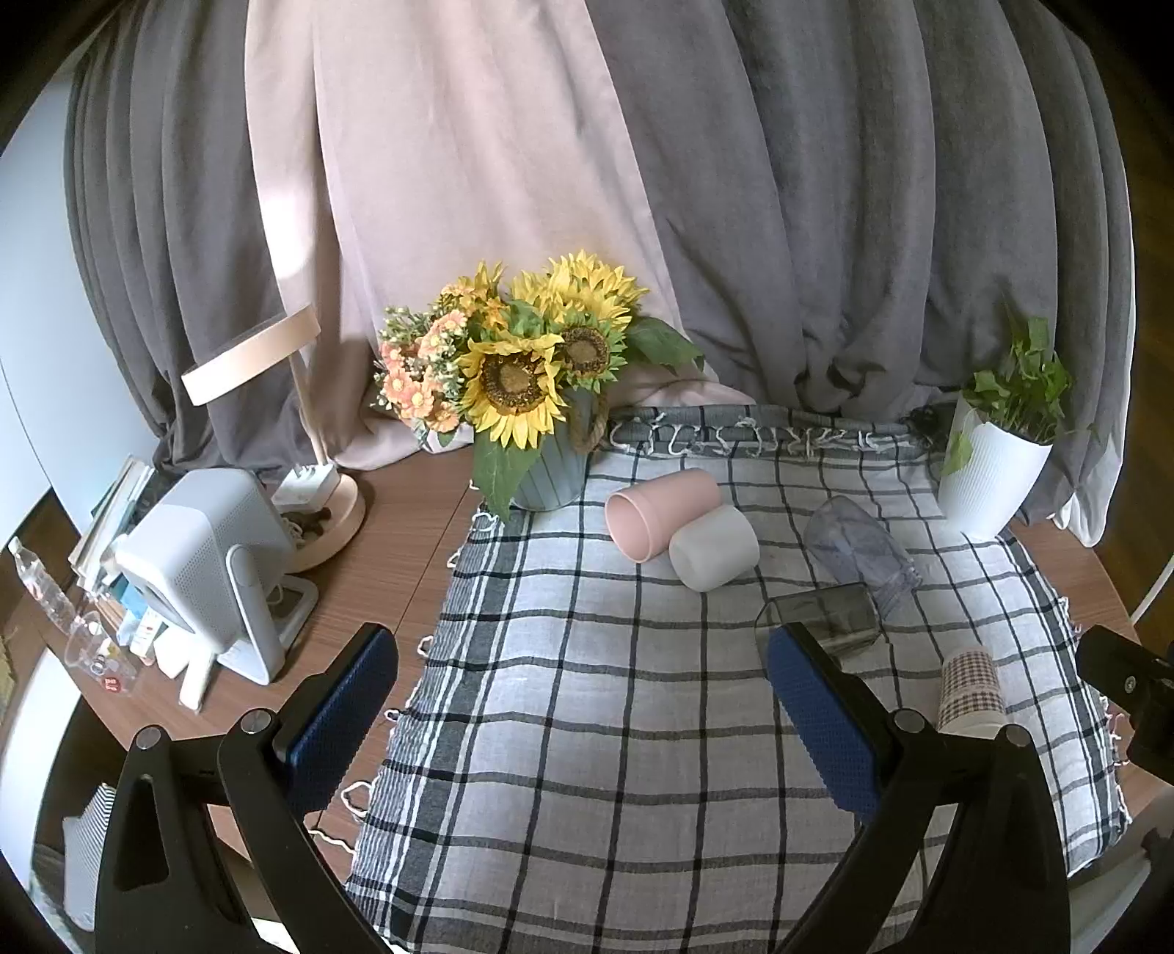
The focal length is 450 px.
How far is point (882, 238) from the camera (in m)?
0.35
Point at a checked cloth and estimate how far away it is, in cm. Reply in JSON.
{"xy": [596, 773], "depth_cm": 28.9}
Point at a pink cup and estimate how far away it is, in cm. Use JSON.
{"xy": [642, 514], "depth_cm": 40.7}
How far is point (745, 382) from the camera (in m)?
0.59
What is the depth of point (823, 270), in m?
0.42
